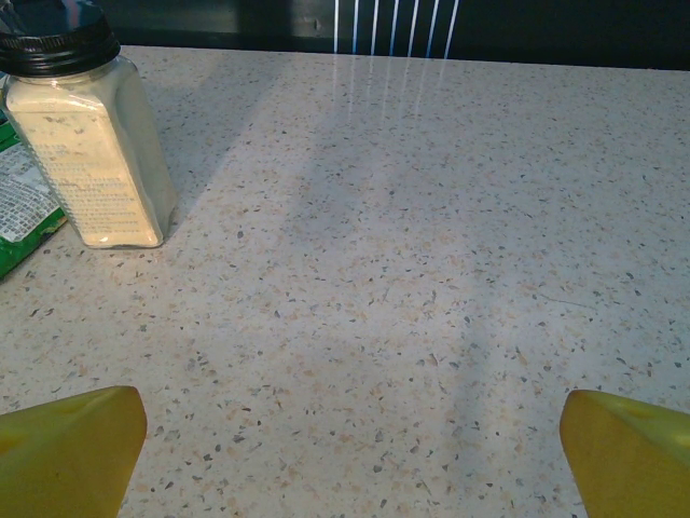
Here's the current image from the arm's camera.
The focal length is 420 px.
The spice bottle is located 153 millimetres from the end effector's fingertips.
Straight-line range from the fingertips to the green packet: 204 millimetres.
